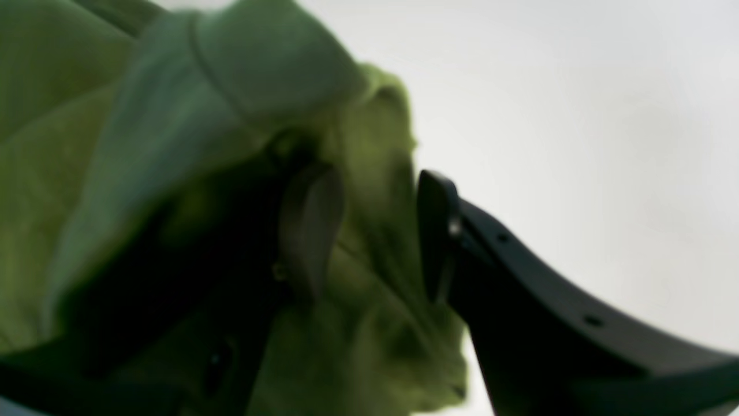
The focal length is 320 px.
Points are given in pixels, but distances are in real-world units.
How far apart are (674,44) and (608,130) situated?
0.199 feet

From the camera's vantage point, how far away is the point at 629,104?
15.8cm

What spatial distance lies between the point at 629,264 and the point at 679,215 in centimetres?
3.6

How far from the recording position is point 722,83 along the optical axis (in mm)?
159

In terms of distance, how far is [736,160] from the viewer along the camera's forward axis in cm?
15.5

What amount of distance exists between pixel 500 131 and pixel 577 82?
0.156 feet

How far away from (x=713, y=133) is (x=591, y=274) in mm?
97

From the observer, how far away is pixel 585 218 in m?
0.152

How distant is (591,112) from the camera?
0.517 feet

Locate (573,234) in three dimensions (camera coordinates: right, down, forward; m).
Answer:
(0.097, 0.012, 0.151)

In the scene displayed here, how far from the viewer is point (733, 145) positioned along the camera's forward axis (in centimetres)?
15.6

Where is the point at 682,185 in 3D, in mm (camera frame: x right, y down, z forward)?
(154, -11, 154)

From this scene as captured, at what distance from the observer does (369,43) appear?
0.533ft

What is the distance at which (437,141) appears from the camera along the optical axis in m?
0.157

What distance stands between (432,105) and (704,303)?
0.532ft

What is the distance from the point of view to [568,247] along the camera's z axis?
0.150 metres

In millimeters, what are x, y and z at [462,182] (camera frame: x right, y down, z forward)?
(45, -13, 154)

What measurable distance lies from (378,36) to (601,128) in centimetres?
12.2
